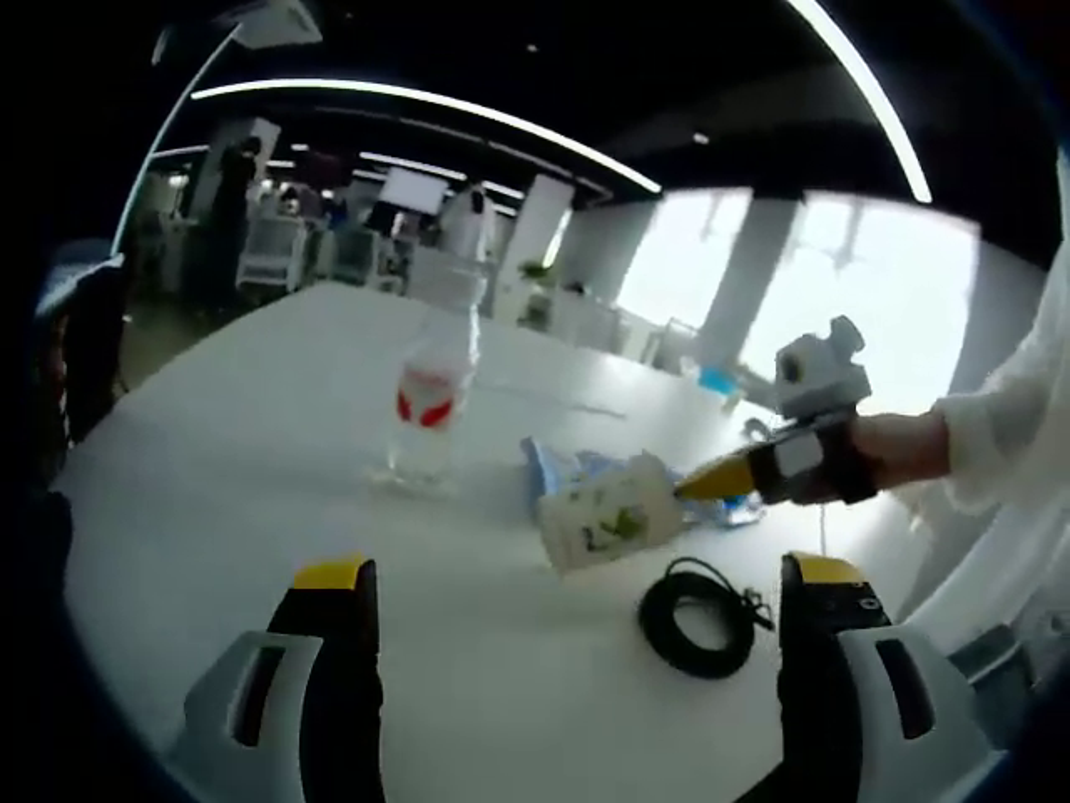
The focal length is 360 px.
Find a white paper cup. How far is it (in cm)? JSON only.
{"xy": [622, 511], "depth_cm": 20.8}
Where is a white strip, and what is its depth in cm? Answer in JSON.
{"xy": [632, 174], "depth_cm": 378.0}
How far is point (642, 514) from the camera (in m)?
0.208
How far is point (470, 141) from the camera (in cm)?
391.1
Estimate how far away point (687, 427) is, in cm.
77.1
